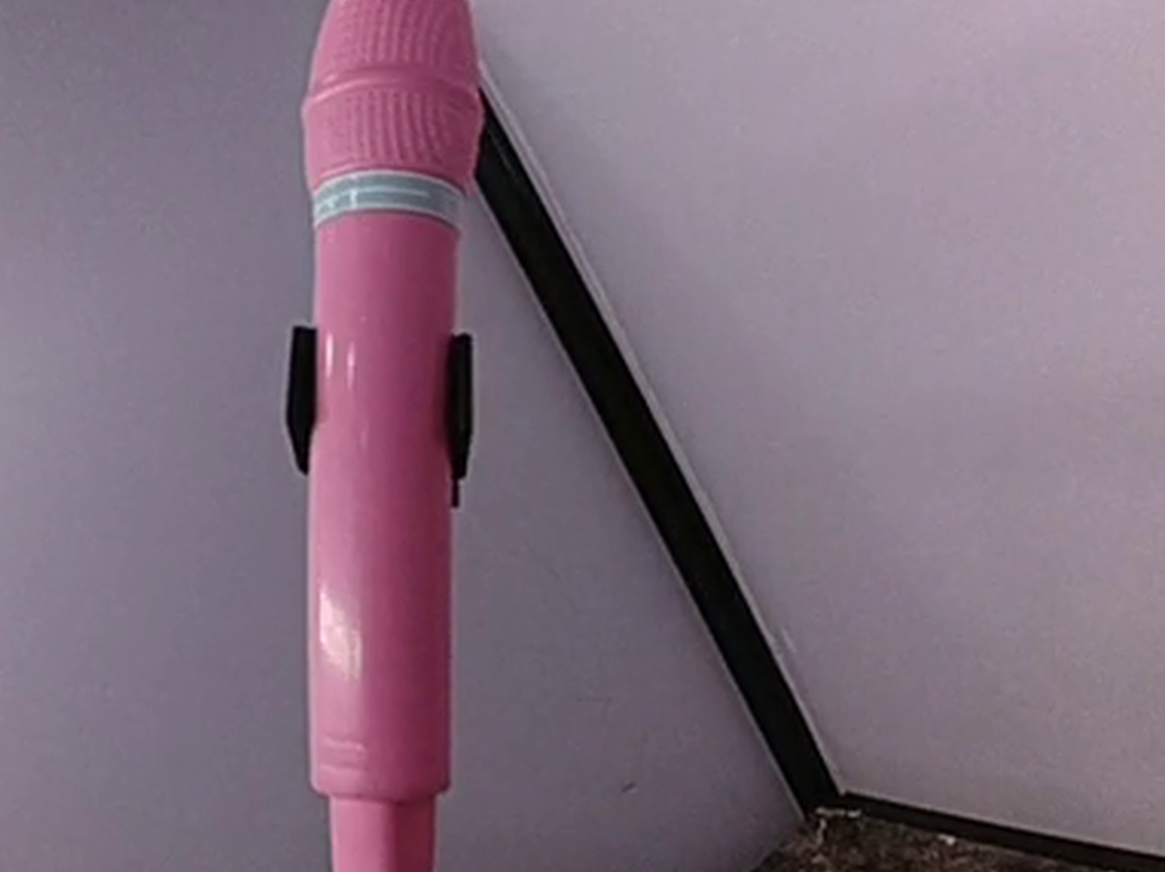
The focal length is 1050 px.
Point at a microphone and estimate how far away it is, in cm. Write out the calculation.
Position in the image: (379, 535)
Edges: (300, 453), (461, 457)
Size in the image = √((461 - 300)² + (457 - 453)²) = 161 px
True size ≈ 3.7 cm
Depth = focal length · true size / size in the image = 1050 · 3.7 / 161 = 24.1 cm
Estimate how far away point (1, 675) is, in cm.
62.3
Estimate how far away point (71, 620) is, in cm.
65.1
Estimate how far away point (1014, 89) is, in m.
0.458
